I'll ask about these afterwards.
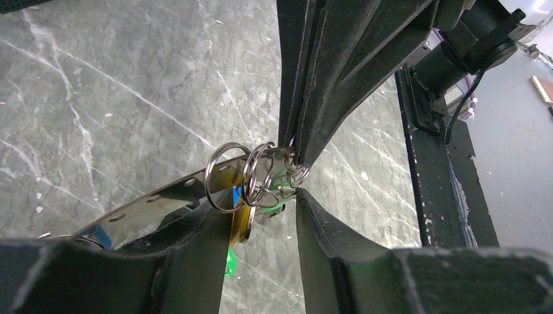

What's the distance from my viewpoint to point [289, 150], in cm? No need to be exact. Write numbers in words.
twelve centimetres

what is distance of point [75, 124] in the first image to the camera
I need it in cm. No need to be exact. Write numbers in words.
twenty-four centimetres

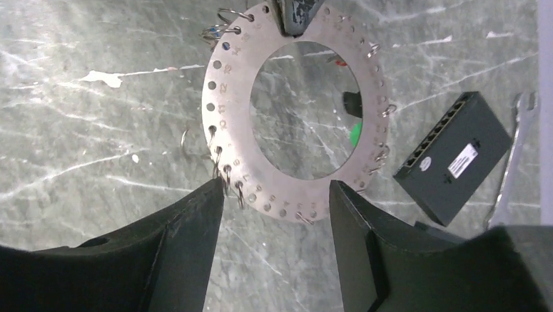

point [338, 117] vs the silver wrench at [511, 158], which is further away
the silver wrench at [511, 158]

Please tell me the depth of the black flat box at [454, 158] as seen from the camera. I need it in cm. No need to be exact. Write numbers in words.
forty centimetres

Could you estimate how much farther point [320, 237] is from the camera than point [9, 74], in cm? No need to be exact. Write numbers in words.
ten centimetres

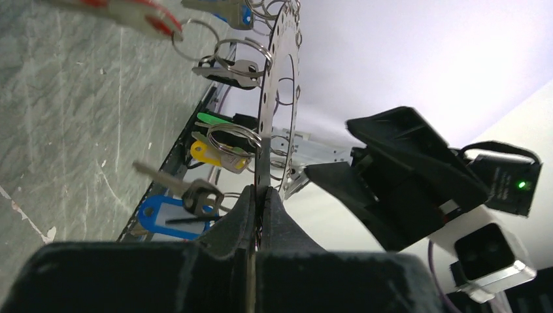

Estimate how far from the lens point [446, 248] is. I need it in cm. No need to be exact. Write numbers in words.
twenty-six centimetres

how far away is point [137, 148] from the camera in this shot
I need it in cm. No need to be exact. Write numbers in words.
thirty-five centimetres

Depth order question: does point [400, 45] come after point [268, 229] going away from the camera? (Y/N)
Y

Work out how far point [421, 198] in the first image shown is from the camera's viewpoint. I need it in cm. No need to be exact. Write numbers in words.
thirty-five centimetres

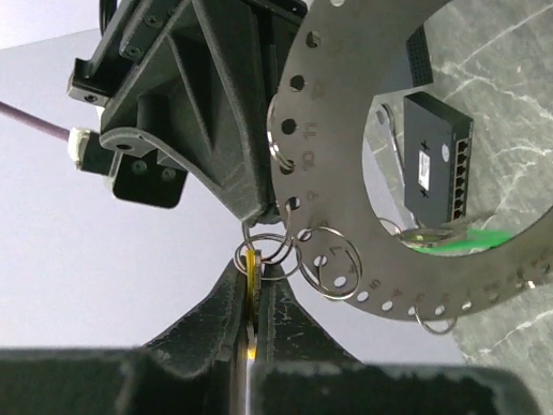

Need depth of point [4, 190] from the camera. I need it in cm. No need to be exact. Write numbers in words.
seventy centimetres

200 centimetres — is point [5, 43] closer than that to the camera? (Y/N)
Y

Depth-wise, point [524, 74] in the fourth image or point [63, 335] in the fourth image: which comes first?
point [524, 74] in the fourth image

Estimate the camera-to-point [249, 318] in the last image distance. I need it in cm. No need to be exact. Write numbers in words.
ten centimetres

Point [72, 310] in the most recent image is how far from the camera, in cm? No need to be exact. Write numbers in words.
sixty-five centimetres

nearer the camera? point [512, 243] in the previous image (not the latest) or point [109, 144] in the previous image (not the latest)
point [512, 243] in the previous image (not the latest)

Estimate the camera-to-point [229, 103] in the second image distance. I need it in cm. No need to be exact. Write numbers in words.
seventeen centimetres

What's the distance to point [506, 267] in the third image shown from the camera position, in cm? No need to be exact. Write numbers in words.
twenty-one centimetres

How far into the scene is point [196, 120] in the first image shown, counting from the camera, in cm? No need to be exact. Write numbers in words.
twenty-eight centimetres

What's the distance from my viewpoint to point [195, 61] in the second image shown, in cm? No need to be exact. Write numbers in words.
thirty-two centimetres

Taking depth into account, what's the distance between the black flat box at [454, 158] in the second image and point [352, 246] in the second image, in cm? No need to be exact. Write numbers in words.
thirty-six centimetres

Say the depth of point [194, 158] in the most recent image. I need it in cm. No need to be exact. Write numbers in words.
seventeen centimetres

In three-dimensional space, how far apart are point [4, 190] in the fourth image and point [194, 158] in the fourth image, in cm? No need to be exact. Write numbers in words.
sixty-six centimetres

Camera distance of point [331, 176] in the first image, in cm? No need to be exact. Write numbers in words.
thirty-one centimetres

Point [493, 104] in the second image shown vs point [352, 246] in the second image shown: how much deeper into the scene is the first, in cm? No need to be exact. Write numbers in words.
thirty-three centimetres

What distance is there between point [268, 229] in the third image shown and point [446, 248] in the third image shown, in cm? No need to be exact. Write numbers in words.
twenty-four centimetres

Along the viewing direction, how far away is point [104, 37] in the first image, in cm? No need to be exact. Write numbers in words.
twenty-nine centimetres

